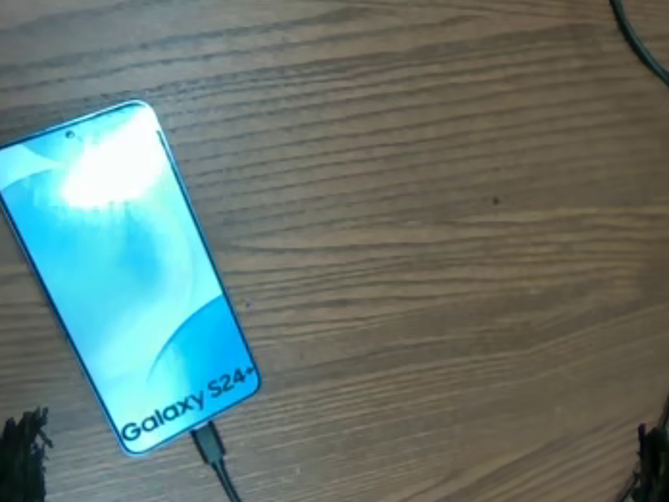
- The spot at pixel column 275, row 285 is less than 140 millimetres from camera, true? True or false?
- false
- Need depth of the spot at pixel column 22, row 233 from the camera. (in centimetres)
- roughly 27.4 centimetres
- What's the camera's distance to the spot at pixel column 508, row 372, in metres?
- roughly 0.411 metres
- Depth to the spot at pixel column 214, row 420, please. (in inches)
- roughly 13.0 inches
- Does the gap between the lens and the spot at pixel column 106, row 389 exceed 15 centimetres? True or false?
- true
